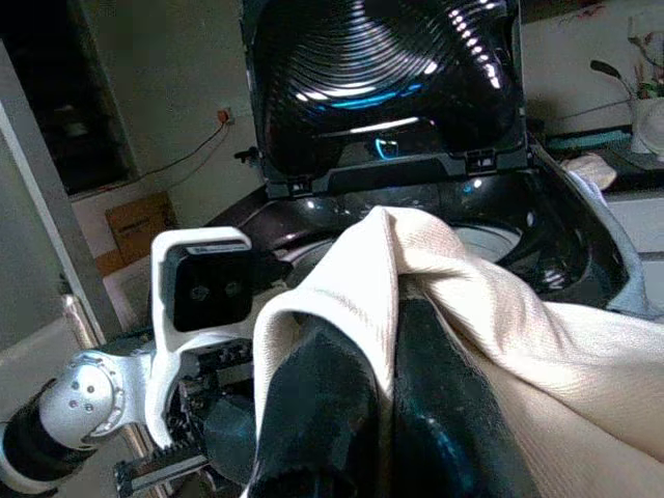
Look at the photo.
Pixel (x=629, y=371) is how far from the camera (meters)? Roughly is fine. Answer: Looks like 0.09 m.
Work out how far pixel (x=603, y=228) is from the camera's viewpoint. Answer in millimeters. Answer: 437 mm.
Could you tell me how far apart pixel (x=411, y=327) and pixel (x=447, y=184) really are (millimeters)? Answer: The distance is about 705 mm.
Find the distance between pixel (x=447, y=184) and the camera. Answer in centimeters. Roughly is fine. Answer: Roughly 74 cm from the viewpoint.
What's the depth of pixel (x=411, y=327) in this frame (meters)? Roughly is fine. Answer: It's 0.07 m away.
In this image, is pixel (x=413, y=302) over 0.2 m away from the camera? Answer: no
